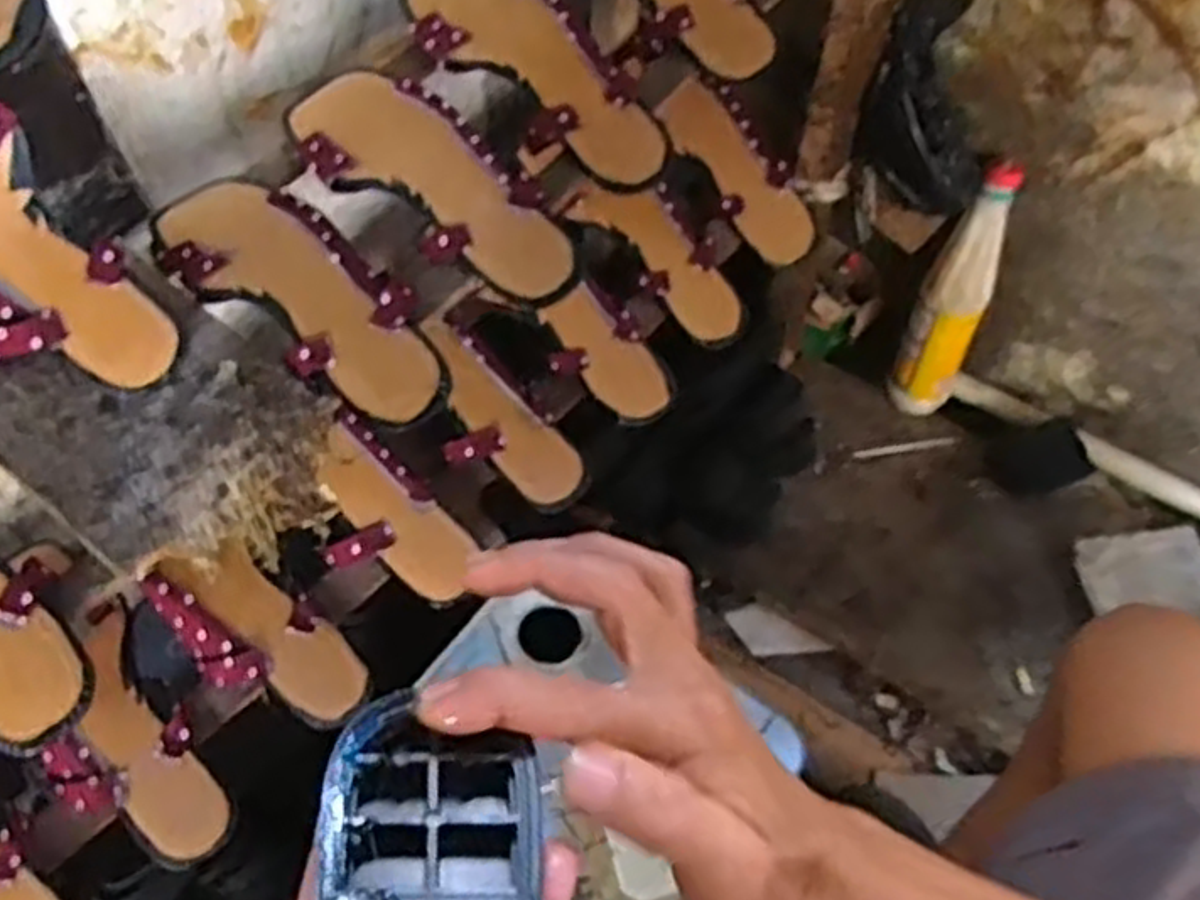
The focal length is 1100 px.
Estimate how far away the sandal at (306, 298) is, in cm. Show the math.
Opposite edges: (177, 201), (446, 395)
Real size ≈ 19.8 cm
Size in the image = √((446 − 177)² + (395 − 201)²) = 332 px
Distance = focal length × real size / size in the image = 1100 × 19.8 / 332 = 65.6 cm
